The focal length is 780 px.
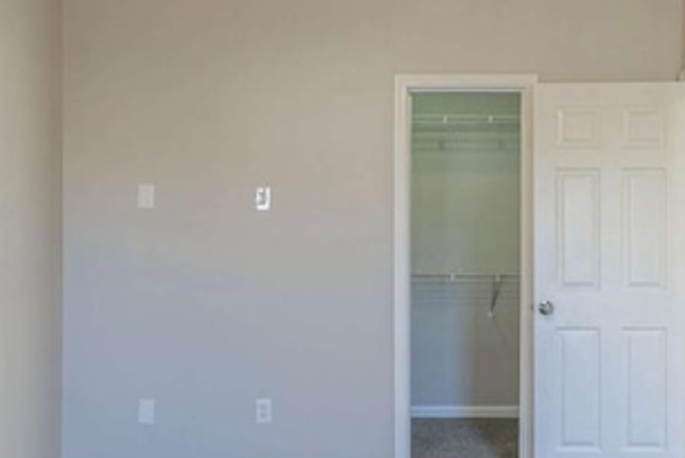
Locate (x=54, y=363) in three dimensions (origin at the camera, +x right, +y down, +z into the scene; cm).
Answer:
(-139, 66, 399)

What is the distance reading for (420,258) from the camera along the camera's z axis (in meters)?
5.53

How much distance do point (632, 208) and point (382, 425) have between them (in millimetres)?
1639

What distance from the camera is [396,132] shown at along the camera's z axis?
12.8 feet

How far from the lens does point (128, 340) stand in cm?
405

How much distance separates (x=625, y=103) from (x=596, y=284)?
0.89 m

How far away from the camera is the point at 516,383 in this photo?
540cm

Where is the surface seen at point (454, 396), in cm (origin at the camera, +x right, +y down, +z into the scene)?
(79, 118, 543)

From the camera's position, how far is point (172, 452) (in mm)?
4029

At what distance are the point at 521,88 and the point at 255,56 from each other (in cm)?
133

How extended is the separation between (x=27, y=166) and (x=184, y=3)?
109cm

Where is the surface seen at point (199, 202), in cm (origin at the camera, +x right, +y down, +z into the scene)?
(-70, -13, 401)

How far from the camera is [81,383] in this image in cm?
407

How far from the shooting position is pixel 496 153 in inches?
213

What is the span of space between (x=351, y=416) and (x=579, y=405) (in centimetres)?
113

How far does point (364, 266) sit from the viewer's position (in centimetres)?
393

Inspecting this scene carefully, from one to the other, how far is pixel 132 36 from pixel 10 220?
1.10 metres

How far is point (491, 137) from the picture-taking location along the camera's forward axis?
17.7 ft
